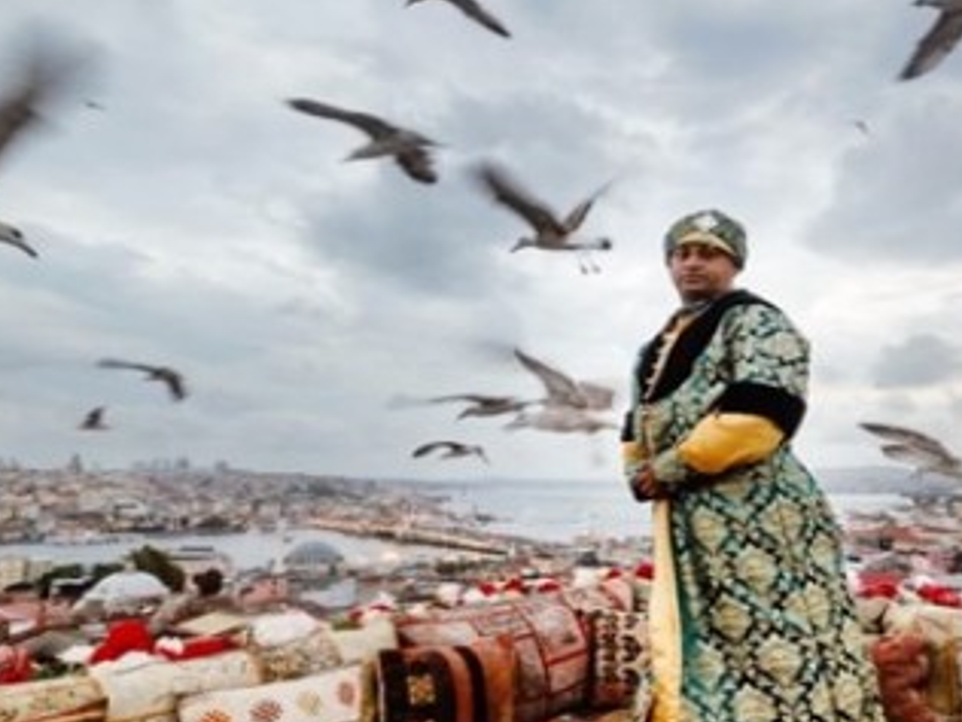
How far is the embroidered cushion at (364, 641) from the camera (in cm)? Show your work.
Edges: (336, 648), (396, 629)
True span: about 24.6 cm
Apparent span = sqrt((396 - 336)^2 + (648 - 629)^2) = 63 px
Focal length: about 780 px
Depth = focal length * true span / apparent span = 780 * 24.6 / 63 = 304.6 cm
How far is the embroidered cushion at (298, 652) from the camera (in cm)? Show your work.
Edges: (258, 666), (341, 650)
True span: about 29.4 cm
Apparent span = sqrt((341 - 258)^2 + (666 - 650)^2) = 85 px
Depth = focal length * true span / apparent span = 780 * 29.4 / 85 = 269.8 cm
